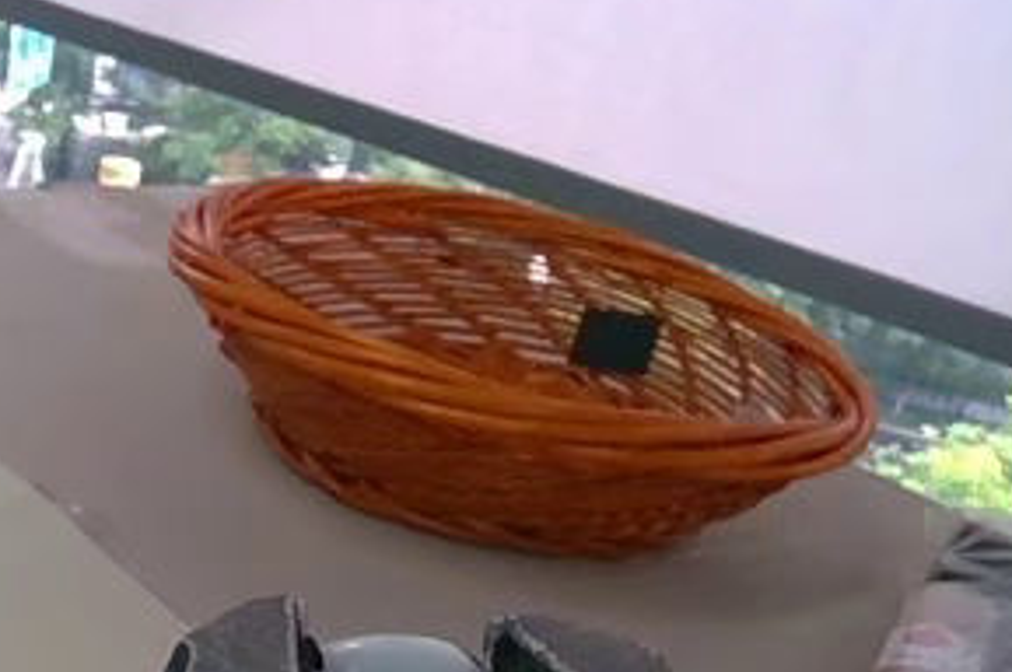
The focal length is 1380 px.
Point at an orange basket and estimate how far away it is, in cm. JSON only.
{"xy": [372, 383], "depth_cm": 42.9}
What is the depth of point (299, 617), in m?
0.095
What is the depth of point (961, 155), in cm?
77.5
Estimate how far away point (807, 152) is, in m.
0.828
